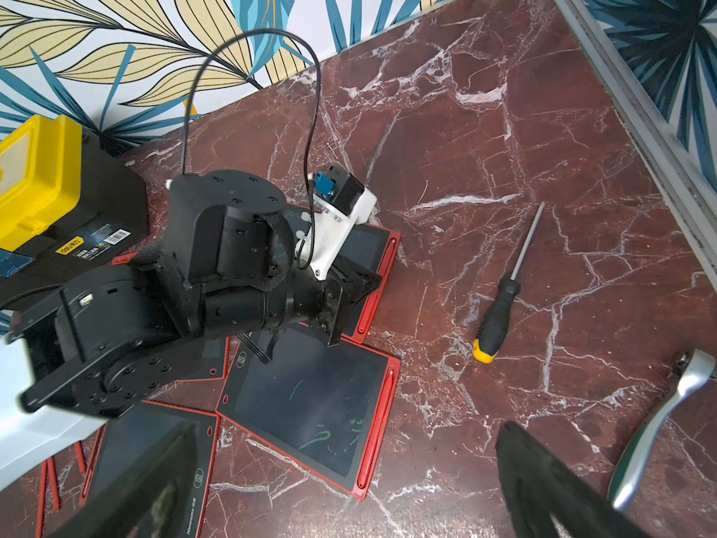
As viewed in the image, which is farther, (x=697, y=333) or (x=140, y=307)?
(x=697, y=333)

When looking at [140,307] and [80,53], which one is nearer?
[140,307]

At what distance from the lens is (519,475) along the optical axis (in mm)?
86

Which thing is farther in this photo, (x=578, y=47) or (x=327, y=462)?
(x=578, y=47)

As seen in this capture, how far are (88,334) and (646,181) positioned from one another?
0.515m

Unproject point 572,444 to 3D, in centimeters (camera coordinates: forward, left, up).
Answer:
(29.5, -19.9, -15.3)

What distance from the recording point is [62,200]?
0.410 meters

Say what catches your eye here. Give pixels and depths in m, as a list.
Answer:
- ratchet wrench [656,428]: 0.268 m
- screwdriver [498,307]: 0.327 m

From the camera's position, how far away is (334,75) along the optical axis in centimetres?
52.2

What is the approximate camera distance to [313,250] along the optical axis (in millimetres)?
261

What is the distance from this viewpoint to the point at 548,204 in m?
0.362

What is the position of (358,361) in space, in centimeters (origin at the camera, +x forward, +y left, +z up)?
(37.1, 0.1, -10.4)

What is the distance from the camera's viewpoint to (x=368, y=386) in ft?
1.178

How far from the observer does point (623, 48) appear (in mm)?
424

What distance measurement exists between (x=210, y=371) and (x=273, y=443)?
0.135 meters

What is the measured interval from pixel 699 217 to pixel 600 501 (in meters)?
0.408

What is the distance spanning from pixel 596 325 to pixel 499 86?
310 millimetres

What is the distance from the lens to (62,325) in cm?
17.5
